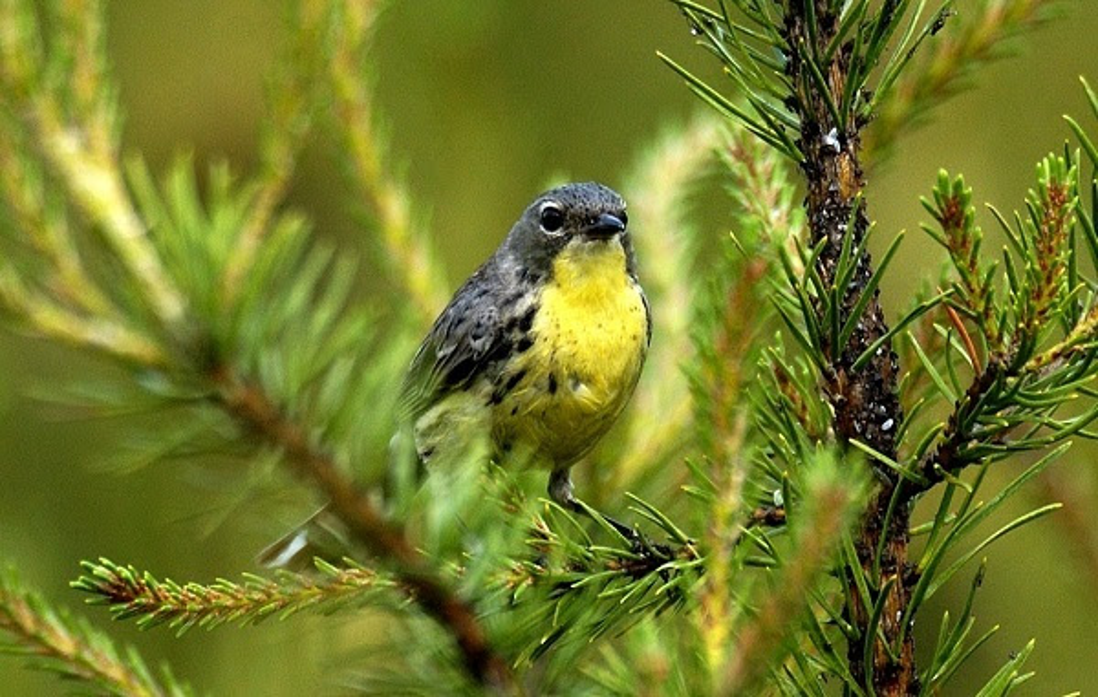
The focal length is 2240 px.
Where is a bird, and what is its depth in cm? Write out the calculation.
Location: (524, 353)
Edge pixels: (282, 566), (626, 214)
Size in pixels = sqrt((626 - 282)^2 + (566 - 214)^2) = 492 px
Real size: about 11.5 cm
Depth = focal length * real size / size in pixels = 2240 * 11.5 / 492 = 52.4 cm
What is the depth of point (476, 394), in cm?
51.9
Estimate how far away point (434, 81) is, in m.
0.661
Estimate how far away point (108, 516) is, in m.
0.594
